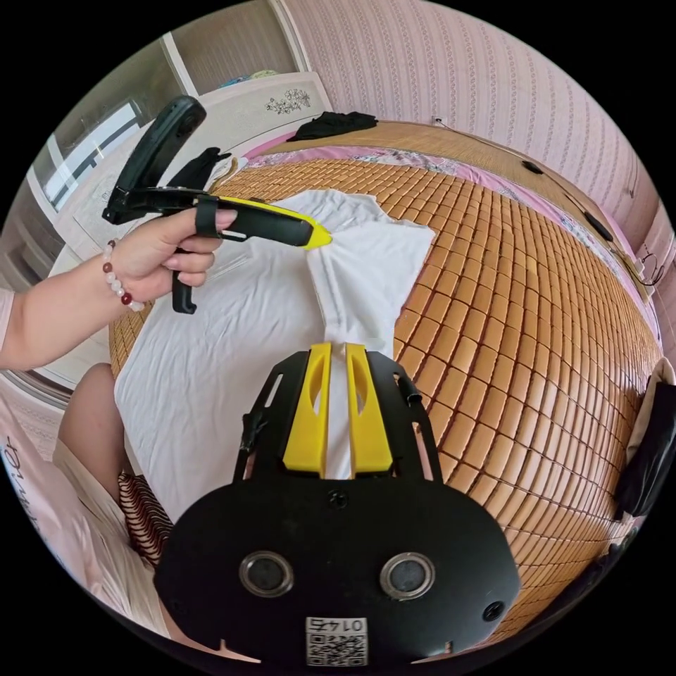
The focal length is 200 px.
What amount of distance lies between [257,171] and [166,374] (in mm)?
849

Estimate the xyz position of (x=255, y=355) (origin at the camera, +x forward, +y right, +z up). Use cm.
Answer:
(23.1, -9.8, -1.6)

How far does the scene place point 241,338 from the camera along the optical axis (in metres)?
0.245

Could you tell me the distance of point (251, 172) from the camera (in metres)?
0.618

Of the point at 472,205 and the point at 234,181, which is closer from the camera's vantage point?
the point at 472,205

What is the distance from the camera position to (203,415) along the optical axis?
0.686ft

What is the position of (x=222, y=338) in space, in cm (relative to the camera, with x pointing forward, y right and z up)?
(25.1, -15.7, 0.6)

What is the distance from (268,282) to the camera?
28.0 cm

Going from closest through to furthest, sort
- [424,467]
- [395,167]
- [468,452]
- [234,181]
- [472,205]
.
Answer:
[424,467] < [468,452] < [472,205] < [395,167] < [234,181]

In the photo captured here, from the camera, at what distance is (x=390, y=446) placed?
0.203 feet

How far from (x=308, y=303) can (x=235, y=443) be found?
19.1 centimetres

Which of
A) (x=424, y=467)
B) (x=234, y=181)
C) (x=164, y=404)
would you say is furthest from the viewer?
(x=234, y=181)

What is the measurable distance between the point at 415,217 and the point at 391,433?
14.44 inches

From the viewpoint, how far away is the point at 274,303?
0.260 m

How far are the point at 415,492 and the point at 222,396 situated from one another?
0.237m

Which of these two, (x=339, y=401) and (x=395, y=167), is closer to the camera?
(x=339, y=401)

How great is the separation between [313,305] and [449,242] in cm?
23.6

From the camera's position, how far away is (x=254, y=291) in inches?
10.90

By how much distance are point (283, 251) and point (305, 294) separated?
11.2 centimetres

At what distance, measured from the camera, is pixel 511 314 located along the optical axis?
19.6cm

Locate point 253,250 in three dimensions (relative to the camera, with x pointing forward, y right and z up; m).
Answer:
(0.324, -0.151, 0.169)

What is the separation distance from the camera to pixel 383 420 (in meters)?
0.071

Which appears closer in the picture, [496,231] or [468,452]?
[468,452]
